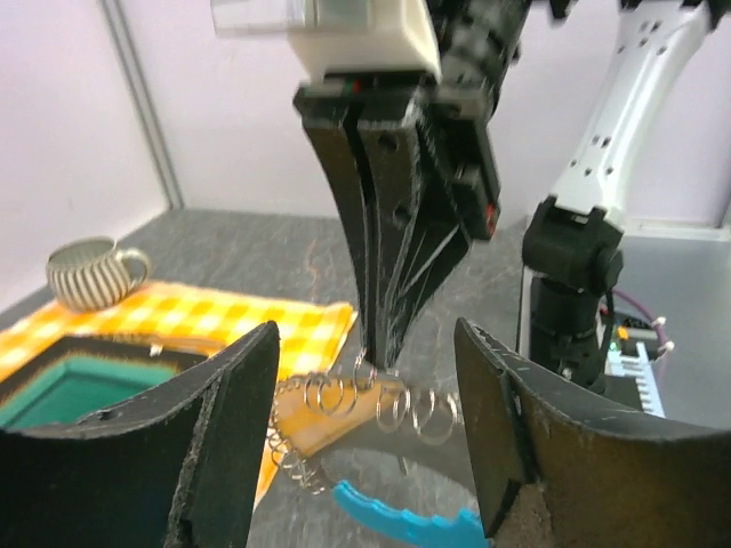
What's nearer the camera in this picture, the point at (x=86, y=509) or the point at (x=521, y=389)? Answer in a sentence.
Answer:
The point at (x=86, y=509) is closest.
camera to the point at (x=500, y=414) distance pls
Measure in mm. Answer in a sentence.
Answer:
The camera is 98 millimetres from the point at (x=500, y=414).
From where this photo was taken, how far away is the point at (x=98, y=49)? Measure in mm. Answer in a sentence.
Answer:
It's 776 millimetres away.
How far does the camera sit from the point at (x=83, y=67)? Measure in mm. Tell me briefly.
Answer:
752 millimetres or so.
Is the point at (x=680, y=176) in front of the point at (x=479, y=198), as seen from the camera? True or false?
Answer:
False.
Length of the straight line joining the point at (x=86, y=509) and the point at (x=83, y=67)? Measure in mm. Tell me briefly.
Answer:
Around 915 millimetres, point to point.
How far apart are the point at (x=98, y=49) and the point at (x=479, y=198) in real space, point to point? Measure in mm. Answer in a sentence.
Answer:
I'd say 857 millimetres.
